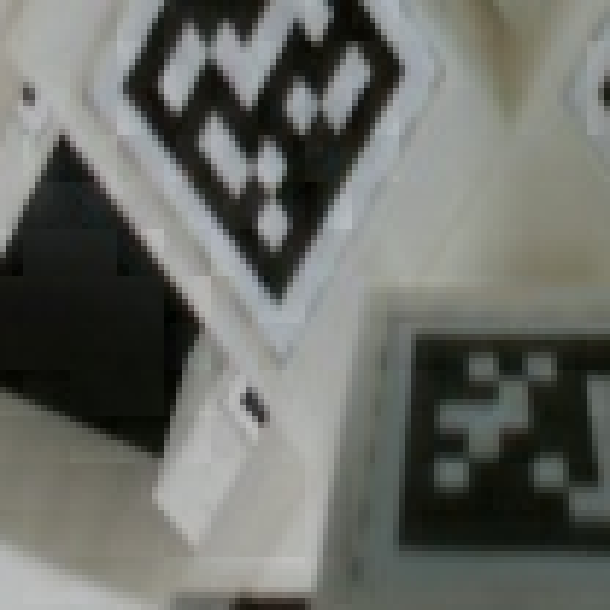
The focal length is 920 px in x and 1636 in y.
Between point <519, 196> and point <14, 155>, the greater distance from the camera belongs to point <14, 155>.
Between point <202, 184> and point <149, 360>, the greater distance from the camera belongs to point <149, 360>.
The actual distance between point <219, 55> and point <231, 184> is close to 0.8 centimetres.
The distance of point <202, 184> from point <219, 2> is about 1.1 centimetres.
